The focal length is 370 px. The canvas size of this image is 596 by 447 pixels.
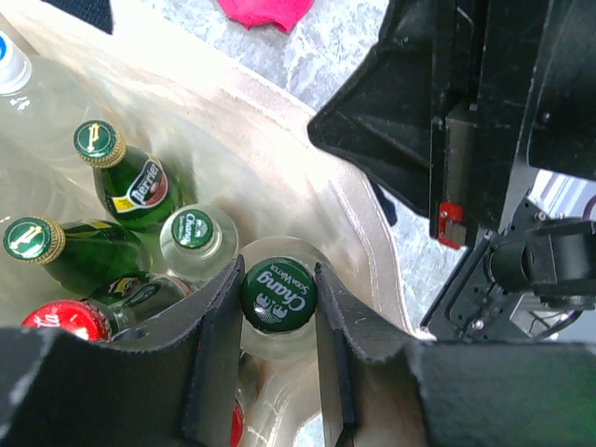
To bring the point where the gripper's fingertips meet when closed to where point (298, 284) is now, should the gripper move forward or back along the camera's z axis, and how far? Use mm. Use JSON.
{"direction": "back", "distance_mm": 29}

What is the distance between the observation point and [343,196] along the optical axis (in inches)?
7.29

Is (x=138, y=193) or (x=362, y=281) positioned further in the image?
(x=138, y=193)

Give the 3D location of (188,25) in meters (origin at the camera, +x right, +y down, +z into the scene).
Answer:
(-0.136, -0.252, 0.454)

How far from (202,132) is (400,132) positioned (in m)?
0.147

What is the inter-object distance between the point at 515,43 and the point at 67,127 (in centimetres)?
28.8

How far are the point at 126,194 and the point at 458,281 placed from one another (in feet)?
1.266

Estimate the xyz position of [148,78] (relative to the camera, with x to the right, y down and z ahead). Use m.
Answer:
(-0.085, -0.084, 0.207)

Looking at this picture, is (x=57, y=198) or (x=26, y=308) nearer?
(x=26, y=308)

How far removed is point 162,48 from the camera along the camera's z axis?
0.600 feet

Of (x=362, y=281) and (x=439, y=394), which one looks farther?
(x=362, y=281)

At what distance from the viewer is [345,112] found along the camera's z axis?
6.03 inches

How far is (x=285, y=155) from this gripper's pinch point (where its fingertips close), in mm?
79

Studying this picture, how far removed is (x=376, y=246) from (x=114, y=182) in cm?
20.0

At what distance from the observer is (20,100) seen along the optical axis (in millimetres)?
232

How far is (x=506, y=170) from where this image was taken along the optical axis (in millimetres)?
89

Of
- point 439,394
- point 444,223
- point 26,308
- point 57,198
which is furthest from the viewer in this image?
point 57,198

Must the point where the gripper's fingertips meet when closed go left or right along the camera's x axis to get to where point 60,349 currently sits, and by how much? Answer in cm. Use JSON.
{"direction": "left", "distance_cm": 1.6}

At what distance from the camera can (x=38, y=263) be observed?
0.698ft

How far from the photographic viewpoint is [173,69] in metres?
0.189

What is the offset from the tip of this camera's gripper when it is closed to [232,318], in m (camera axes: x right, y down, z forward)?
(-0.009, 0.004, -0.063)

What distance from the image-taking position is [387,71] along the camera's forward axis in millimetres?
126

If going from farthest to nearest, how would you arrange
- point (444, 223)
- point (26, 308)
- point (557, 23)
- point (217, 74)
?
point (26, 308)
point (217, 74)
point (444, 223)
point (557, 23)

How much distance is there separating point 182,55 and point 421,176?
5.10 inches

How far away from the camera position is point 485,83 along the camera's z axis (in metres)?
0.079

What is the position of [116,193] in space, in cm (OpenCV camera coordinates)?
(-13.7, -2.5, 27.7)

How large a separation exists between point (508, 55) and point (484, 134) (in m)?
0.020
